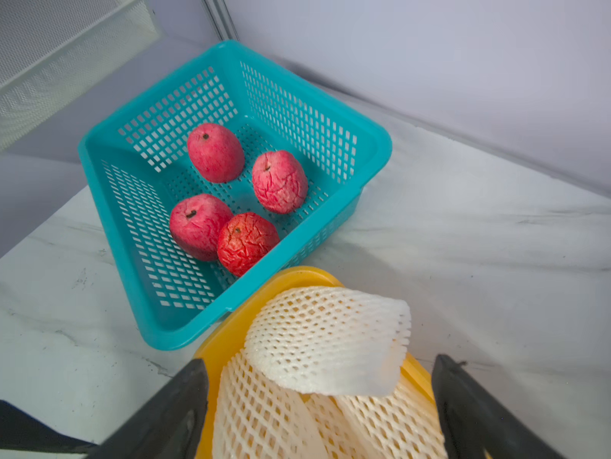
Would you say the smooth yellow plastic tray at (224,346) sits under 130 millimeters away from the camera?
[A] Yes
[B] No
B
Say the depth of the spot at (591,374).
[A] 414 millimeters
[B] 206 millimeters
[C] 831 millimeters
B
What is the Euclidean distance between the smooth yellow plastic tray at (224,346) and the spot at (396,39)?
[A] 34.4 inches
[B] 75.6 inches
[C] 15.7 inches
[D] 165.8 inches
C
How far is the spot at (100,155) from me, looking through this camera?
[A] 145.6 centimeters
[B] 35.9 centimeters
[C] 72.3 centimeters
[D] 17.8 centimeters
B
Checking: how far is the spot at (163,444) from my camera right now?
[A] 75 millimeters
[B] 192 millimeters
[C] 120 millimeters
A
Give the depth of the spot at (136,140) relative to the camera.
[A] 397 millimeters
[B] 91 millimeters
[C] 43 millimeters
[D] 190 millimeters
A
